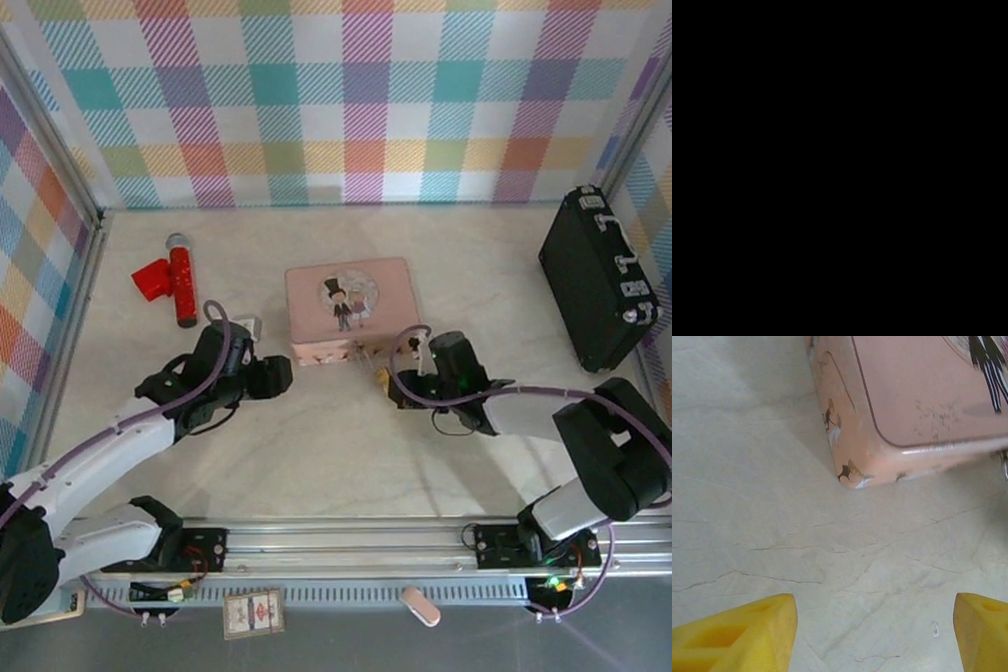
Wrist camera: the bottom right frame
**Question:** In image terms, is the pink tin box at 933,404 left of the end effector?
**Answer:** No.

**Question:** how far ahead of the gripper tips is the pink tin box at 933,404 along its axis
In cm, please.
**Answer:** Approx. 10.5 centimetres.

